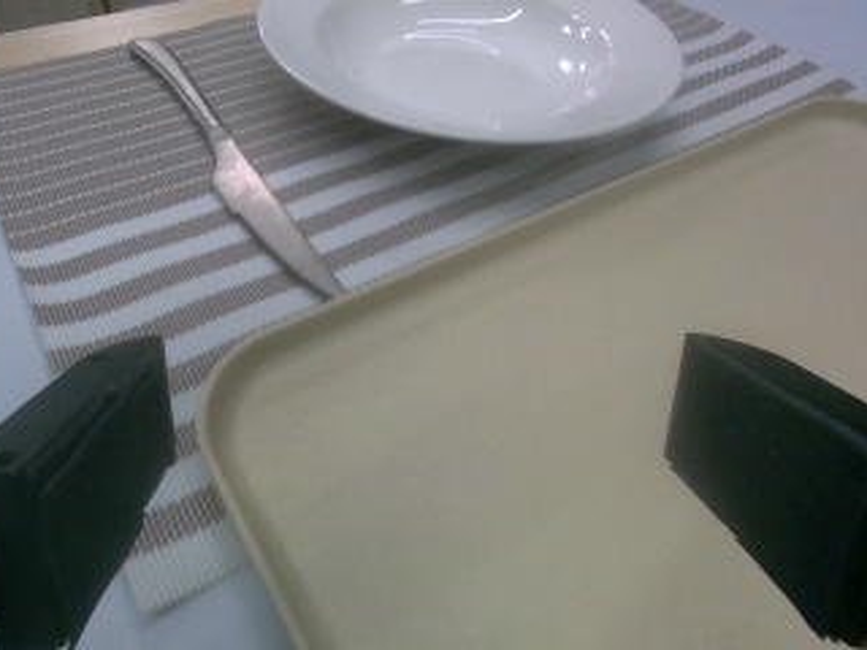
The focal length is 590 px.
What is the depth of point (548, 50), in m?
0.328
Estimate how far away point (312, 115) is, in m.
0.296
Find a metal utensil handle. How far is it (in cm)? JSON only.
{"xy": [144, 47], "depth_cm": 32.0}
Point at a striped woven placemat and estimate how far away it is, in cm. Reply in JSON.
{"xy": [136, 261], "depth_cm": 22.5}
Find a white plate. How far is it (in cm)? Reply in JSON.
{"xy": [483, 71], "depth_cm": 31.9}
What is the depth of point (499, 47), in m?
0.337
